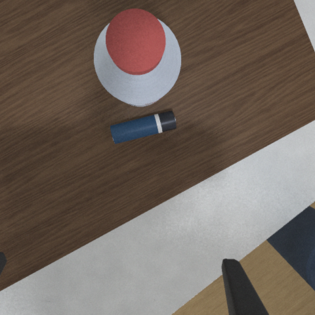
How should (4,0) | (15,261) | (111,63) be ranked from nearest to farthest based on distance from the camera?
(111,63) < (4,0) < (15,261)

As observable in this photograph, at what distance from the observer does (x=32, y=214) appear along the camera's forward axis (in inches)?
12.90

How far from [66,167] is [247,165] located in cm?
21.4

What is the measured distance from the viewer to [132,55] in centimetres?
13.9

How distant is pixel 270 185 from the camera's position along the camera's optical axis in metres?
0.337

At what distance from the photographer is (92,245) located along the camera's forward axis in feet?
1.111

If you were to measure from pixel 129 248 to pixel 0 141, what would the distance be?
19.4 centimetres

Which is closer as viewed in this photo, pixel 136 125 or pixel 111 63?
pixel 111 63

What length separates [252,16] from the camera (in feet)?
0.994

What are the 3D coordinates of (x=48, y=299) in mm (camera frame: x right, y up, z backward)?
(-136, -177, -347)

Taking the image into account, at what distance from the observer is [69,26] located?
0.970 ft

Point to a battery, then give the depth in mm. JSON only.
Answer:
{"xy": [143, 126], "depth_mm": 296}

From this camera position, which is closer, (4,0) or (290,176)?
(4,0)

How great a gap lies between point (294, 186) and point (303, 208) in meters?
0.032

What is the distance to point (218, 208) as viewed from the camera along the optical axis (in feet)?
1.112

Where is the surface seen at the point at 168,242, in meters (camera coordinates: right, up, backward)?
(0.014, -0.105, -0.343)

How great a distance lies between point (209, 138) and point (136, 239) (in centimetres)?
15.1

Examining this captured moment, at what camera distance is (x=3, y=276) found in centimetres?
33.9

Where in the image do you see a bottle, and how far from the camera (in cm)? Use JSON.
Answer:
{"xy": [137, 56], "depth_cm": 14.0}
